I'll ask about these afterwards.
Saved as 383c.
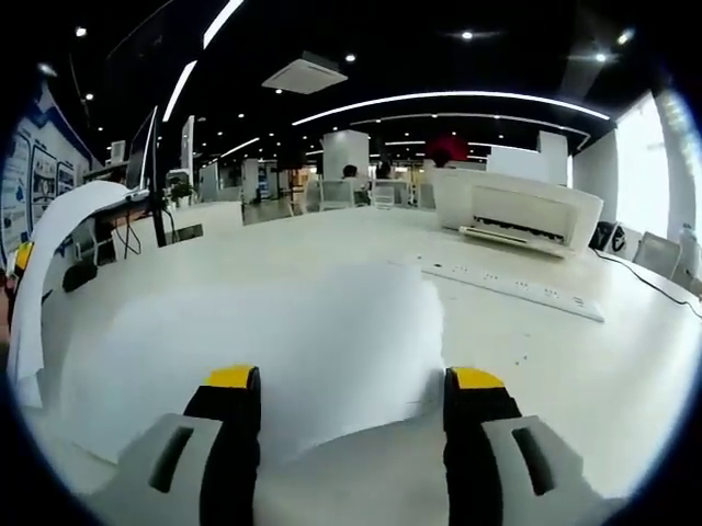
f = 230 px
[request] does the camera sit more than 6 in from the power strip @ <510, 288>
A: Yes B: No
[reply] A: Yes
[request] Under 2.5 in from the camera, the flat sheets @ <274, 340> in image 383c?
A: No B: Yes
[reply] A: No
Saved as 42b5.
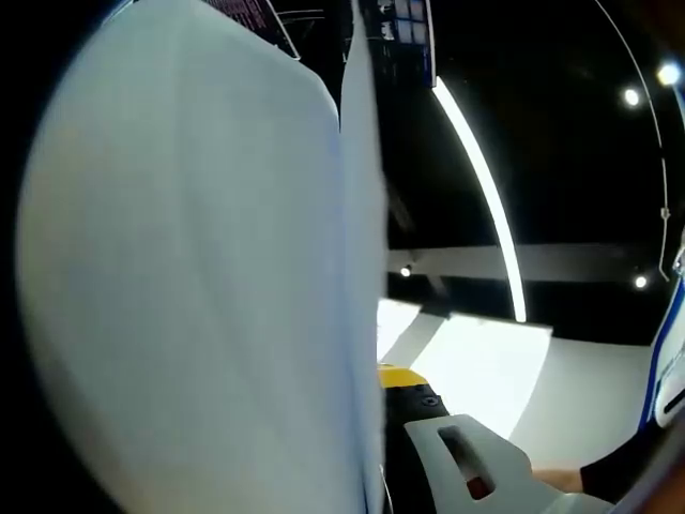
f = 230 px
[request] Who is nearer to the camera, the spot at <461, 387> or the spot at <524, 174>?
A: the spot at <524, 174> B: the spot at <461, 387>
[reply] A: the spot at <524, 174>
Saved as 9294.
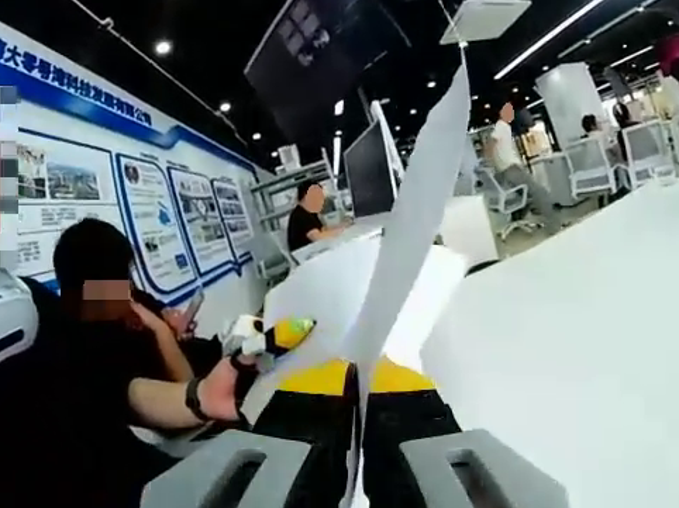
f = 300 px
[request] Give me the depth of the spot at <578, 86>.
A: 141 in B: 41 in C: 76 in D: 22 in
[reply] A: 141 in
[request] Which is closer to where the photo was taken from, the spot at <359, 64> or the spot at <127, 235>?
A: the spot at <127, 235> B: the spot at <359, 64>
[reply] B: the spot at <359, 64>
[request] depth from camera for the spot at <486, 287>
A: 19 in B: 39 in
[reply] A: 19 in
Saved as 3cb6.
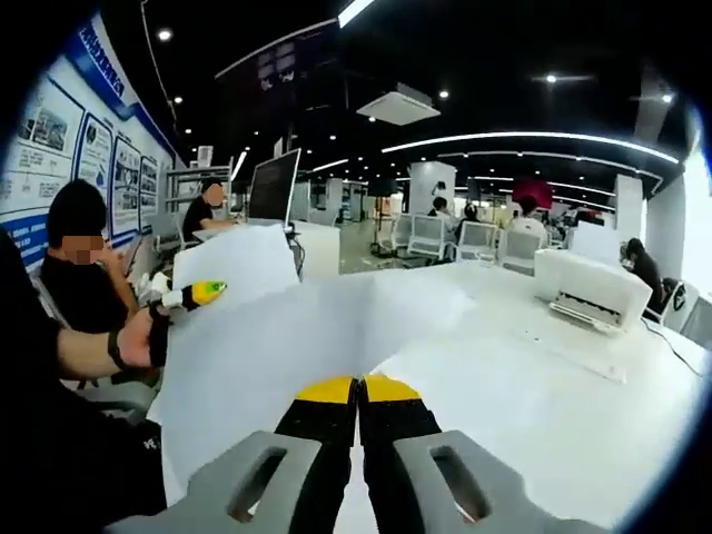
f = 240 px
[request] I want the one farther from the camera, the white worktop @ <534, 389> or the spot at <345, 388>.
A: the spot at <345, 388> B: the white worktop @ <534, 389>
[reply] B: the white worktop @ <534, 389>
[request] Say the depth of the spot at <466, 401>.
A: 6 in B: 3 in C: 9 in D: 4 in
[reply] C: 9 in
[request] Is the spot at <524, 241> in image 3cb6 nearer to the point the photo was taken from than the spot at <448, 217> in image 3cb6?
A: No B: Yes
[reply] B: Yes
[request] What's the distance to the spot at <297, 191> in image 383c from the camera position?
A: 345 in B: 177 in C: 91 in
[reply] B: 177 in
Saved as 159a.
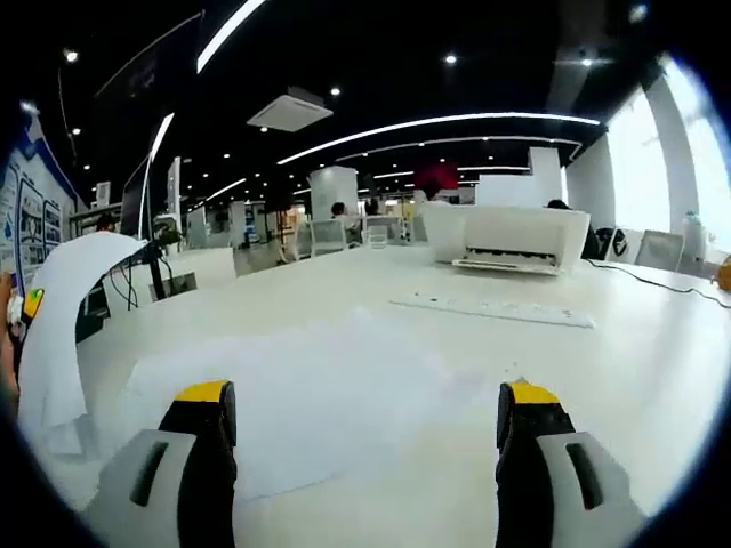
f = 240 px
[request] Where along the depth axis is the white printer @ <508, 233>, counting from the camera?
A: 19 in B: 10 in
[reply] A: 19 in
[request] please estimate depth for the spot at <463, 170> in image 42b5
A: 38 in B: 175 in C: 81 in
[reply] C: 81 in
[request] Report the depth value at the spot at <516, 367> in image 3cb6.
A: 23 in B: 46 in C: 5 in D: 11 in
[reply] D: 11 in
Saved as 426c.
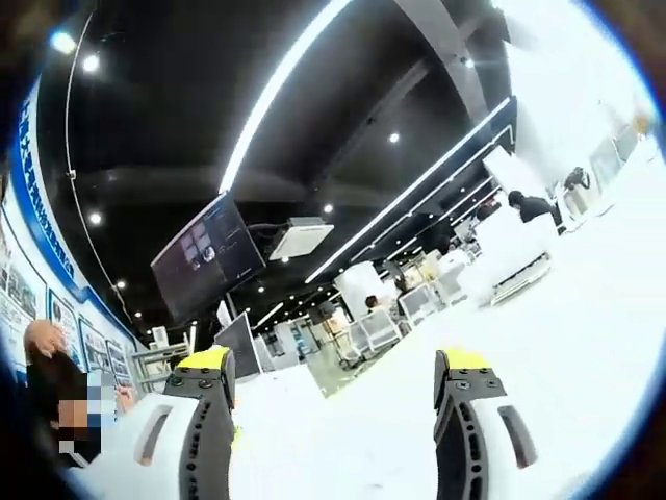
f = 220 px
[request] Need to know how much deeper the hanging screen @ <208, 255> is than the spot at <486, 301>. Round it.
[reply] 5 in
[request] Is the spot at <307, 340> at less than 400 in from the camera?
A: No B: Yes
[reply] B: Yes
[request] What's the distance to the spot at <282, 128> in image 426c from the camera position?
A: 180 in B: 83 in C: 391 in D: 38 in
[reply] B: 83 in
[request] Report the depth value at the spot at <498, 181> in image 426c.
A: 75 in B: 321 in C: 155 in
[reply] C: 155 in
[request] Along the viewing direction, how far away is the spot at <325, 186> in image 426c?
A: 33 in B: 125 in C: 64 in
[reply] B: 125 in
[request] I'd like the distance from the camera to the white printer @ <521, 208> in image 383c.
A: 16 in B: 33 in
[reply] A: 16 in
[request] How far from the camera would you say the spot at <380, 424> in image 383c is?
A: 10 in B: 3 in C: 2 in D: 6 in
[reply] B: 3 in
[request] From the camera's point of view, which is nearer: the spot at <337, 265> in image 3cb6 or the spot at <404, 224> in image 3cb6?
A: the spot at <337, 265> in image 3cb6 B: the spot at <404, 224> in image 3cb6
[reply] A: the spot at <337, 265> in image 3cb6
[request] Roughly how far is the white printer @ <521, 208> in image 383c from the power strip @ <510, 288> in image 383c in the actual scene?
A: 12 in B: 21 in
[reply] A: 12 in
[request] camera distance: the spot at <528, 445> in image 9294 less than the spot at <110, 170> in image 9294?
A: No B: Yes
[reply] B: Yes
